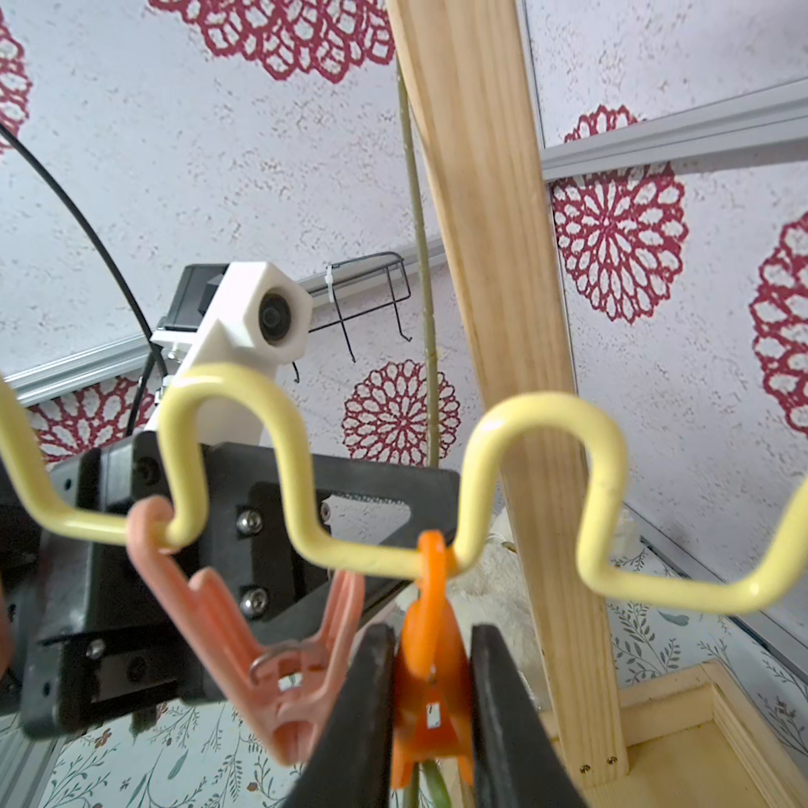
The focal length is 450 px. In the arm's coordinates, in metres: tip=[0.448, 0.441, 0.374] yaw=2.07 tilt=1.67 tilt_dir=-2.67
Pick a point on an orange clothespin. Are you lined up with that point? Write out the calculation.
Orange clothespin: at (431, 684)
Going straight down, the gripper lands at: (434, 653)
Error right in the image ≈ 0.000 m
Error up in the image ≈ -0.010 m
Image right, in the arm's axes = (cos(yaw), sin(yaw)) = (cos(2.07), sin(2.07)) = (-0.479, 0.878)
Image up, in the arm's axes = (-sin(yaw), cos(yaw)) = (-0.878, -0.479)
Move = error right × image right + error up × image up = 0.000 × (-0.479, 0.878) + (-0.010) × (-0.878, -0.479) = (0.009, 0.005) m
Target = tip + move = (0.448, 0.441) + (0.009, 0.005) = (0.457, 0.446) m
Distance to move = √(0.009² + 0.005²) = 0.010 m
Lined up (within 0.02 m)? 0.010 < 0.02, so yes
